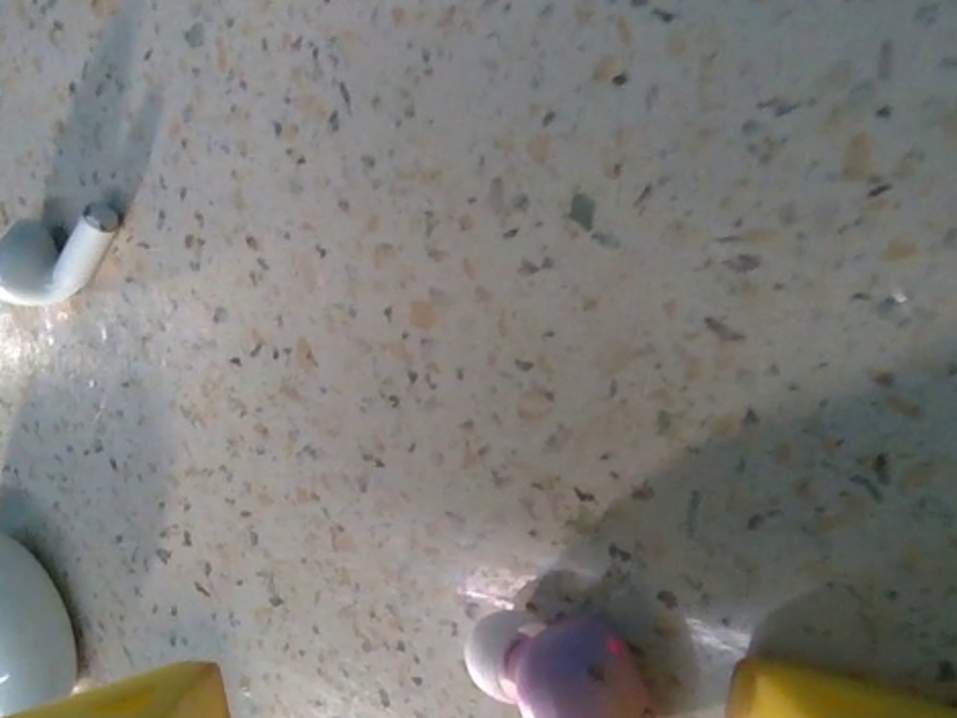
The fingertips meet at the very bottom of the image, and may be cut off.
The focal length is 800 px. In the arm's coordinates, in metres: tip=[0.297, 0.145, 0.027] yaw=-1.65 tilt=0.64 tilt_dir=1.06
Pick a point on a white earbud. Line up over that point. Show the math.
White earbud: pixel (27, 274)
Going straight down, the gripper lands at: (509, 673)
Error right in the image: about -0.103 m
Error up in the image: about 0.048 m
Image right, in the arm's axes = (cos(yaw), sin(yaw)) = (cos(-1.65), sin(-1.65)) = (-0.079, -0.997)
Image up, in the arm's axes = (-sin(yaw), cos(yaw)) = (0.997, -0.079)
Move = error right * image right + error up * image up = -0.103 * (-0.079, -0.997) + 0.048 * (0.997, -0.079) = (0.056, 0.099) m
Target = tip + move = (0.297, 0.145) + (0.056, 0.099) = (0.353, 0.244) m
Length of the move = sqrt(0.056^2 + 0.099^2) = 0.114 m
Lined up to begin with (within 0.02 m)? 0.114 >= 0.02, so no
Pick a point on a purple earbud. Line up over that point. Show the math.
Purple earbud: pixel (572, 678)
Going straight down, the gripper lands at: (509, 673)
Error right in the image: about 0.009 m
Error up in the image: about 0.003 m
Image right, in the arm's axes = (cos(yaw), sin(yaw)) = (cos(-1.65), sin(-1.65)) = (-0.079, -0.997)
Image up, in the arm's axes = (-sin(yaw), cos(yaw)) = (0.997, -0.079)
Move = error right * image right + error up * image up = 0.009 * (-0.079, -0.997) + 0.003 * (0.997, -0.079) = (0.002, -0.009) m
Target = tip + move = (0.297, 0.145) + (0.002, -0.009) = (0.299, 0.136) m
Length of the move = sqrt(0.002^2 + (-0.009)^2) = 0.009 m
Lined up to begin with (within 0.02 m)? 0.009 < 0.02, so yes
